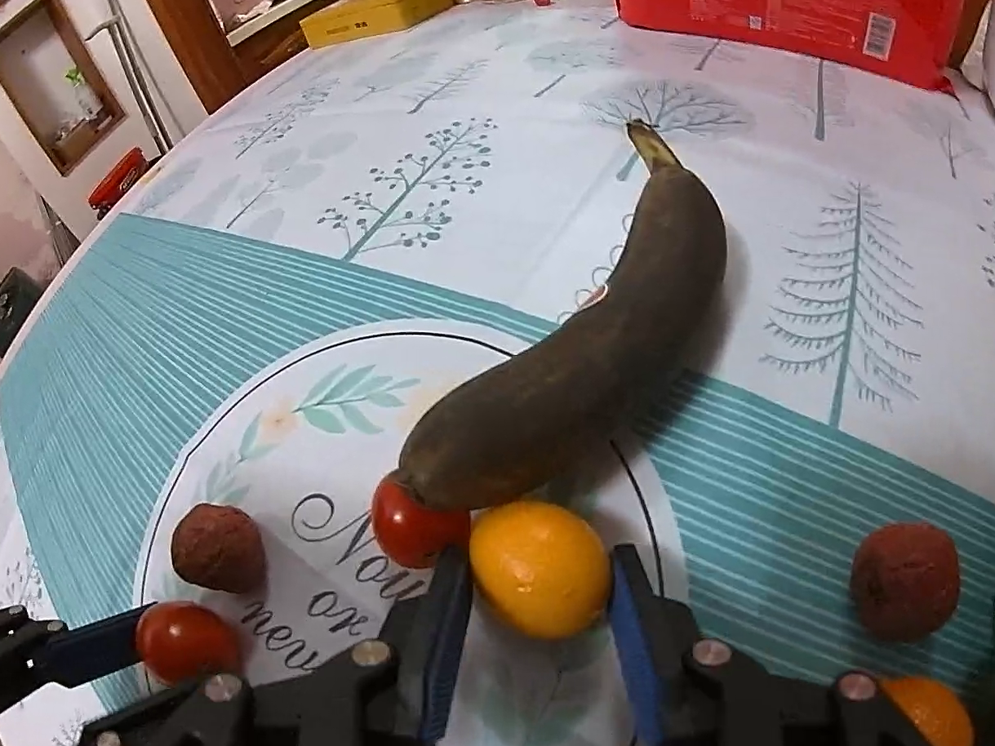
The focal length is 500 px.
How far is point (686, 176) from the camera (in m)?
0.150
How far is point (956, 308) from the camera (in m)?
0.145
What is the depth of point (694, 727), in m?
0.066
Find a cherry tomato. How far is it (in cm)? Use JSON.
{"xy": [411, 535], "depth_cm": 11.9}
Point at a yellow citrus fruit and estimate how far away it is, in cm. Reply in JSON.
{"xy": [538, 560], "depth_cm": 10.4}
